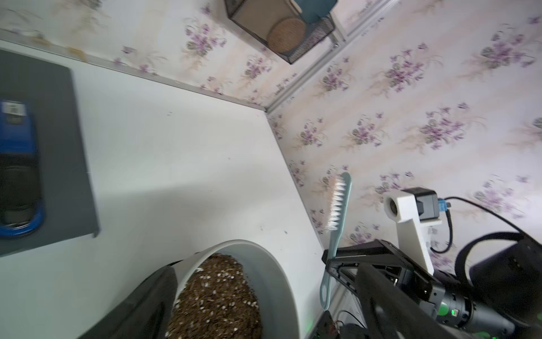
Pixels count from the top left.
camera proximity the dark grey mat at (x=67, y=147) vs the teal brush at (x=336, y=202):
teal brush
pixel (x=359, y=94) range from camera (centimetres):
71.2
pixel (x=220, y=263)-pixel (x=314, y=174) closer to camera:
pixel (x=220, y=263)
